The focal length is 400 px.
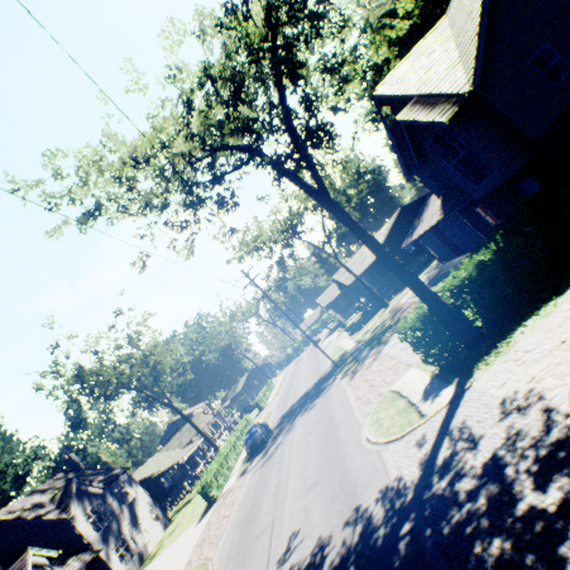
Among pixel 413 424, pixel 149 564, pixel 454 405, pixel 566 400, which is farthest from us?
pixel 149 564

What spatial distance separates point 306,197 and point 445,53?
26970 millimetres

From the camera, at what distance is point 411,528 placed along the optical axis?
27.9 feet

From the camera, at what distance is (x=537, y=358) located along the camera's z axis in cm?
1088

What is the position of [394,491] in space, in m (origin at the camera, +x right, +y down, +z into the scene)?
(2.82, 5.38, 10.36)

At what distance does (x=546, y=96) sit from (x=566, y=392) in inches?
598

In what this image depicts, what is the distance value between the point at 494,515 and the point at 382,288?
1917 inches

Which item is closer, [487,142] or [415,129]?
[487,142]

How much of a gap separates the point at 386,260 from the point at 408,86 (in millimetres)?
12012

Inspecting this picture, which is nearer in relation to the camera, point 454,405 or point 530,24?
point 454,405

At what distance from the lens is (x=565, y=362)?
979cm

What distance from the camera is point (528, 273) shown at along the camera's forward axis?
1527 centimetres

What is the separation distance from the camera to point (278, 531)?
1401 cm

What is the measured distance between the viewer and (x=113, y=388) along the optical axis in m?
39.3

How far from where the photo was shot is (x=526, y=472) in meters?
7.50

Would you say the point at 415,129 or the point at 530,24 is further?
the point at 415,129

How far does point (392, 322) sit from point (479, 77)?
18.3 metres

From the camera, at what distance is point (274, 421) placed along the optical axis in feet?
128

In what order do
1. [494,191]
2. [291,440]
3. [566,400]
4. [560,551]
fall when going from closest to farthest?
1. [560,551]
2. [566,400]
3. [494,191]
4. [291,440]

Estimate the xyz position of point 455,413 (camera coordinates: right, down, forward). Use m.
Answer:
(4.66, 3.63, 11.47)

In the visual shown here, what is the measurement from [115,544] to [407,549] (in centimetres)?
3189

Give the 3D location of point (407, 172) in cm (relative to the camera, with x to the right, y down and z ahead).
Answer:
(796, -729, 2900)

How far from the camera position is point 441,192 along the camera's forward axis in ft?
93.1
